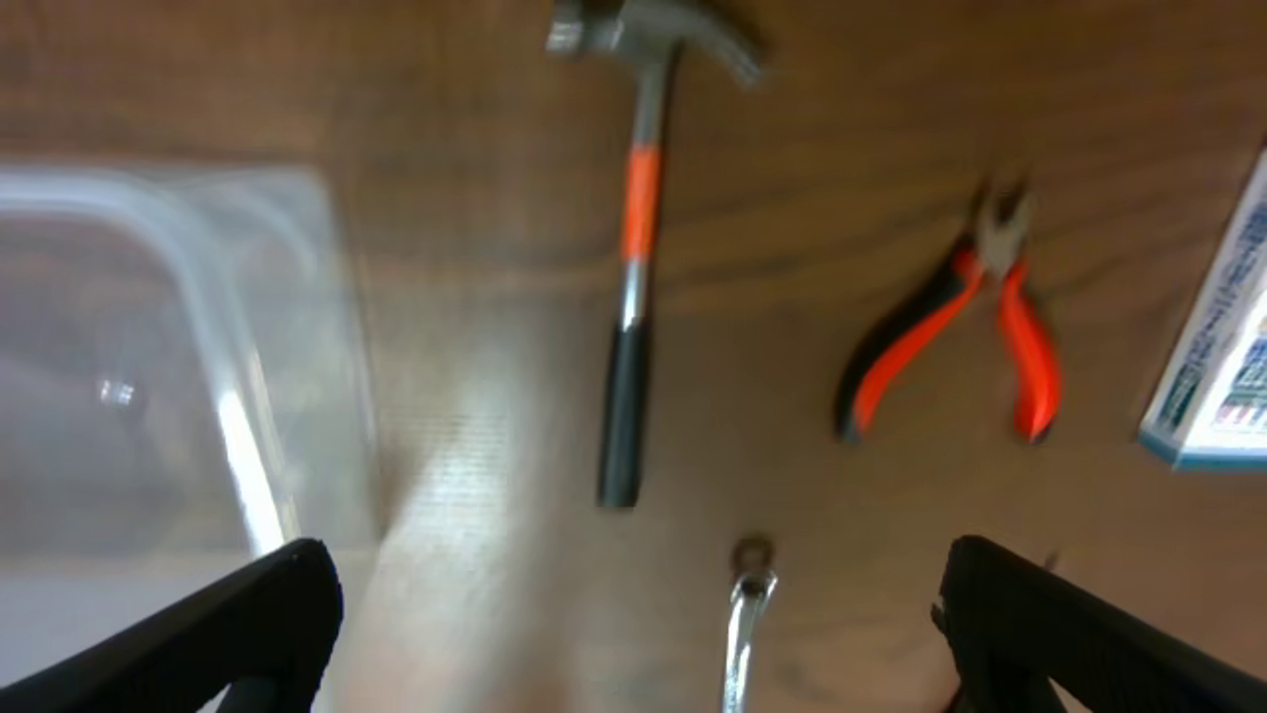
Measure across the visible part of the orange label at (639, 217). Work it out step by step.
Physical span ≈ 3.5 cm
Opposite edges: (637, 259), (645, 148)
Span in the image = sqrt((645 - 637)^2 + (259 - 148)^2) = 111 px
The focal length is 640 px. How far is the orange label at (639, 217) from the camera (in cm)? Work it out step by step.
Depth = focal length * physical span / span in the image = 640 * 3.5 / 111 = 20.2 cm
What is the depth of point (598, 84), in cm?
20.4
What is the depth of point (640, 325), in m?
0.227
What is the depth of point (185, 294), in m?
0.222
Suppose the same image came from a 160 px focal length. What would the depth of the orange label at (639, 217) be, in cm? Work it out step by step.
Depth = focal length * physical span / span in the image = 160 * 3.5 / 111 = 5.0 cm
